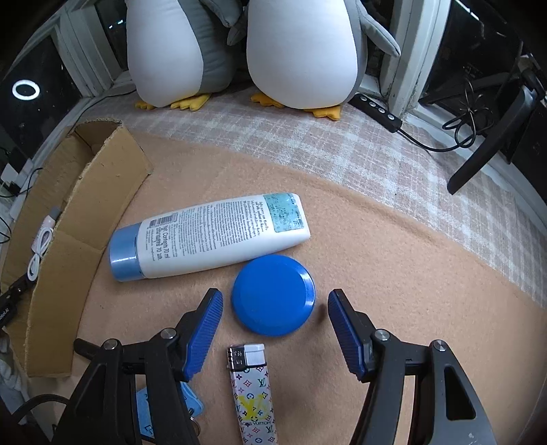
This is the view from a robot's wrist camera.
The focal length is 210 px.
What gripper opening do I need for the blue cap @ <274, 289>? roughly 49 mm
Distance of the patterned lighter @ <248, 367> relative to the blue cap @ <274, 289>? roughly 50 mm
